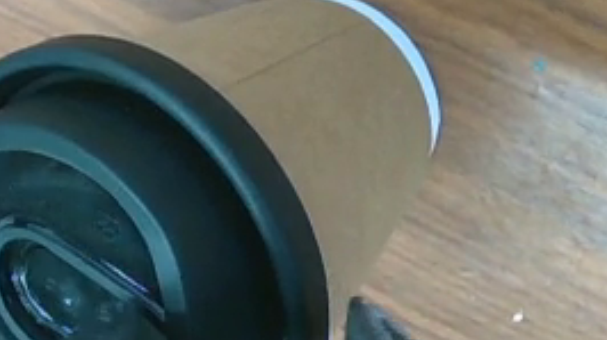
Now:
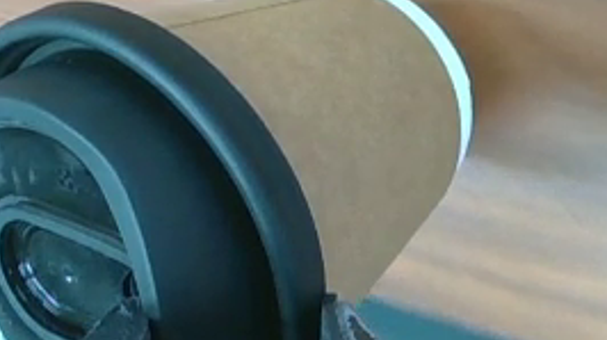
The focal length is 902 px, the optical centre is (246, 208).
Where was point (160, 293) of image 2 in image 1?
moved
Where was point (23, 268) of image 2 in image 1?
moved
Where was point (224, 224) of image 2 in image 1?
moved
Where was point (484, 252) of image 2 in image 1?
out of view
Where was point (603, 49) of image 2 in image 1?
out of view
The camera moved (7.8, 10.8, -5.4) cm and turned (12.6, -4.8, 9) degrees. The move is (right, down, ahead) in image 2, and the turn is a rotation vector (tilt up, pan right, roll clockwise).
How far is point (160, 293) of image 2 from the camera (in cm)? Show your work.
Match in image 1: it moved, so can't triangulate
Depth: about 13.1 cm
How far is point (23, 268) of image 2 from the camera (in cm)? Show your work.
Match in image 1: it moved, so can't triangulate
Depth: about 16.9 cm
